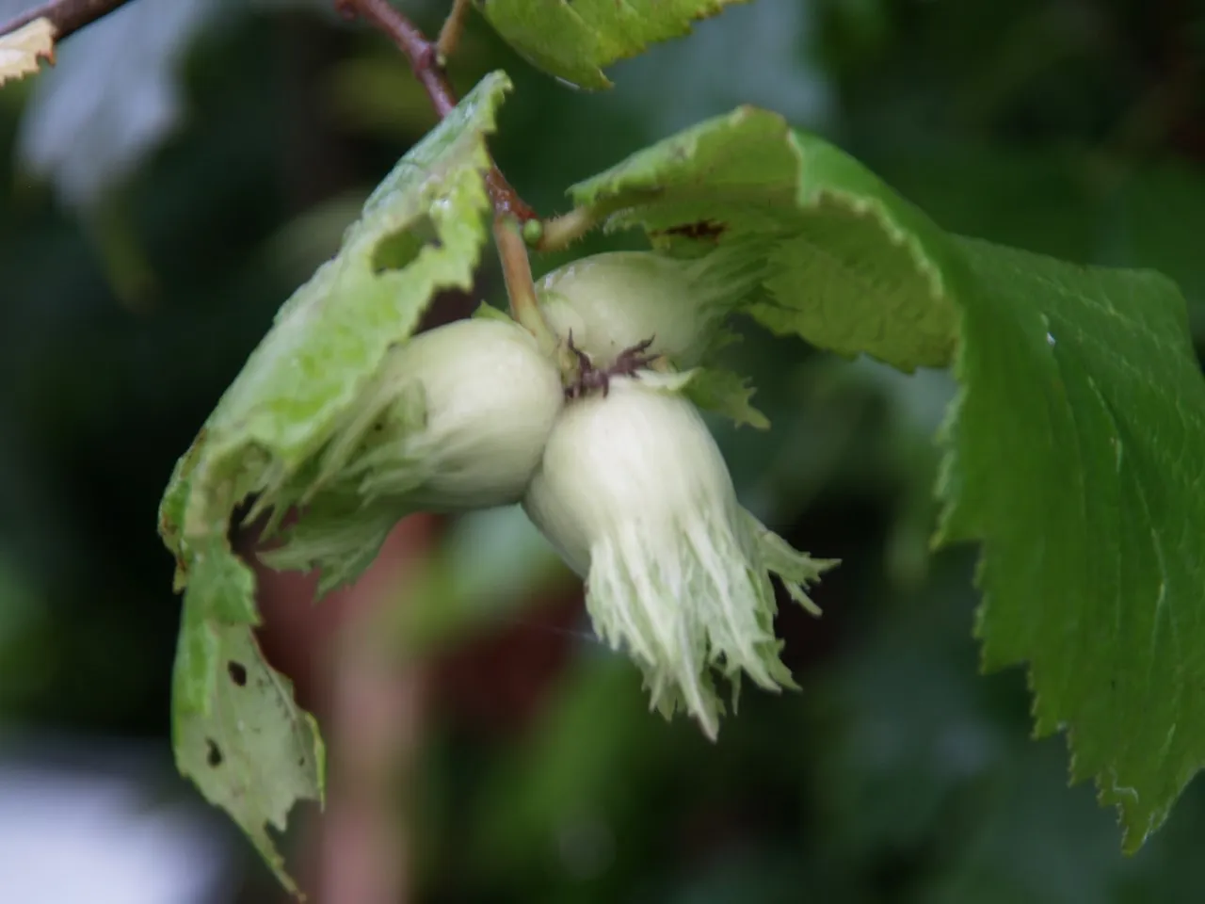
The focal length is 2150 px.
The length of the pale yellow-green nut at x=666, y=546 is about 3.0 centimeters.
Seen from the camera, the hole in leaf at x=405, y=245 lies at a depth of 19.5 centimeters.
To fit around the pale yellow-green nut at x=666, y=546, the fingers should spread 1.5 centimeters.
